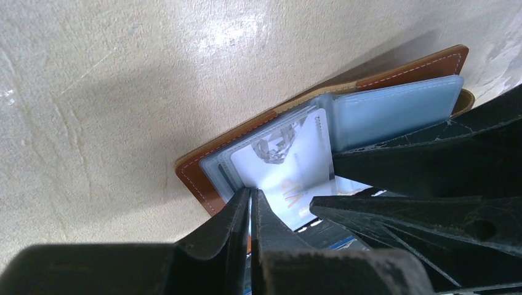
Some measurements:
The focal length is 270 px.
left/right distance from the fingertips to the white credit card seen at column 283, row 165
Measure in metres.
right by 0.018 metres

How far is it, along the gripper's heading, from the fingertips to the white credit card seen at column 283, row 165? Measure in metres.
around 0.013 metres

